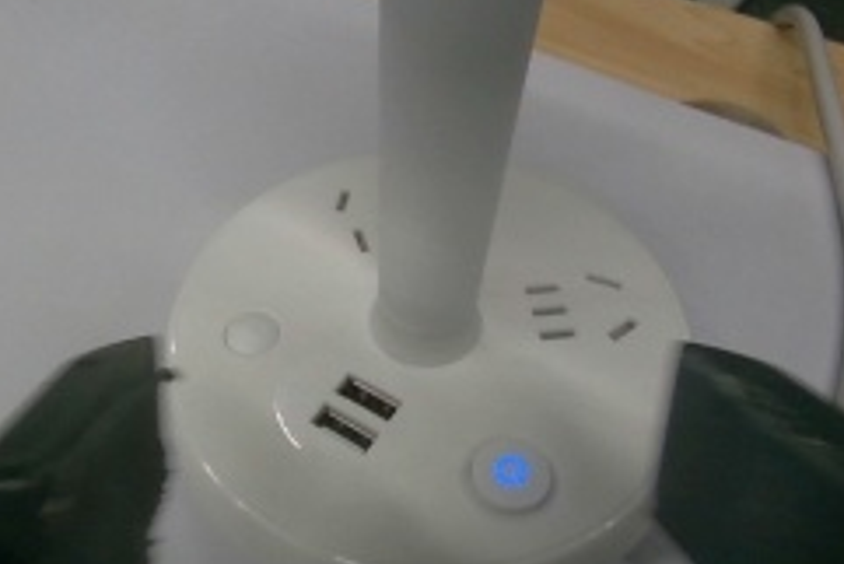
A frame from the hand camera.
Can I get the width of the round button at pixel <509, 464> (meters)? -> 0.015 m
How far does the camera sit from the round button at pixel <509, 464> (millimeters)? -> 147 mm
